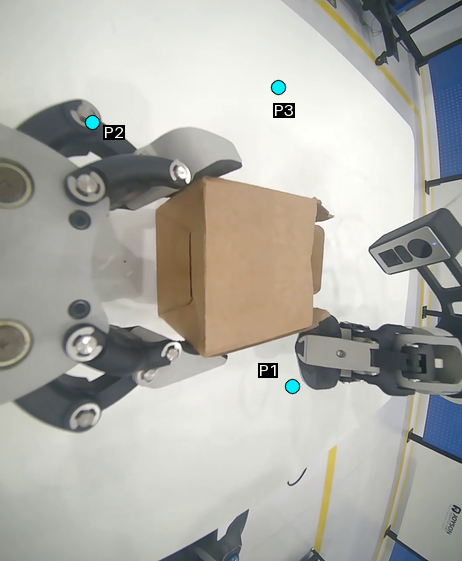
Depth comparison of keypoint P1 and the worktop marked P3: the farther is keypoint P1.
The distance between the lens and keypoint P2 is 68 mm.
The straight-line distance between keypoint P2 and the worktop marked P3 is 227 mm.
